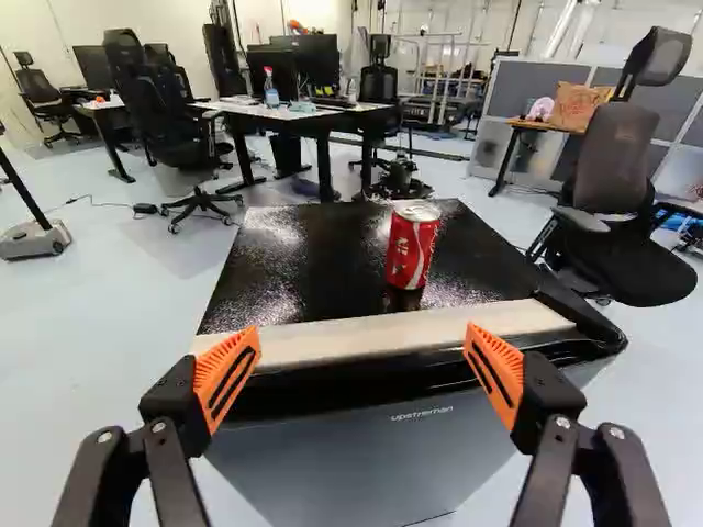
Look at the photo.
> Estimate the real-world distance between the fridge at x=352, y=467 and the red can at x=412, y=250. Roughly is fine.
12 inches
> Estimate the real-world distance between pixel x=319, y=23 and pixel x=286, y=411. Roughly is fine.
302 inches
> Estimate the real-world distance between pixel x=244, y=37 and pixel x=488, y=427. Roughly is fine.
278 inches
